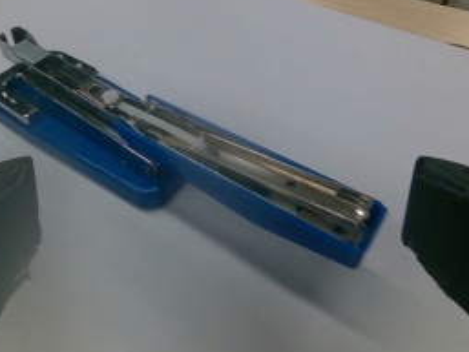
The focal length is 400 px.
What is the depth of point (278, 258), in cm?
16.2
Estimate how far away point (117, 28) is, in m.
0.30
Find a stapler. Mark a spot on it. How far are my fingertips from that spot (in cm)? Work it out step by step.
Where the fingertips would meet: pixel (215, 168), depth ≈ 11.2 cm
Stapler: pixel (163, 146), depth ≈ 16.7 cm
Forward = object depth - fingertip depth = 16.7 - 11.2 = 5.5 cm
Right of the fingertips ≈ -1.7 cm
Down from the fingertips ≈ -0.6 cm
Total distance = √(forward² + right² + down²) = √(5.5² + (-1.7)² + (-0.6)²) = 5.8 cm
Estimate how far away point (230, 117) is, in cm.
22.3
